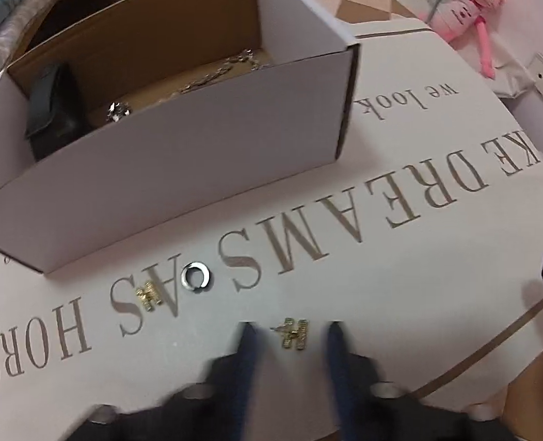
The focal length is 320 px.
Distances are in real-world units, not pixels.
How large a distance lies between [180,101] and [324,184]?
86 millimetres

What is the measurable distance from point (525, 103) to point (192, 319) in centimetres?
84.2

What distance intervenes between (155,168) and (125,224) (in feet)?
0.132

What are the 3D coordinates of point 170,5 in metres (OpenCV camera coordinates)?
(-0.064, -0.134, 0.157)

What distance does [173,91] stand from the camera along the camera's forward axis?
0.194m

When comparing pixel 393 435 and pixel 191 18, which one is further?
pixel 191 18

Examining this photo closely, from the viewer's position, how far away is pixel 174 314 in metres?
0.133

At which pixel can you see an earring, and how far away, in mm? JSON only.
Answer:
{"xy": [295, 333], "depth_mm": 127}

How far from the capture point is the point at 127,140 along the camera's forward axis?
100mm

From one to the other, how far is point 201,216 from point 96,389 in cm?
10.1

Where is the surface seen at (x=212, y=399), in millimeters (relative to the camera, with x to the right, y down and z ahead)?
(-16, 47, 74)

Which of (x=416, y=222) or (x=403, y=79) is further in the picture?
(x=403, y=79)

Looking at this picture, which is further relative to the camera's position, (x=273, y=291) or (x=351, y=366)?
(x=273, y=291)

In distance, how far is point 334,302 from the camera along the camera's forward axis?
13.1cm

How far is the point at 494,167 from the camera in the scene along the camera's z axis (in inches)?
6.21

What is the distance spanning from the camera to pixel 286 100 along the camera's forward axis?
11.2 cm

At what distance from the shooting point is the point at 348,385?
3.24 inches

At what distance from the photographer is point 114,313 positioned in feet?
0.442
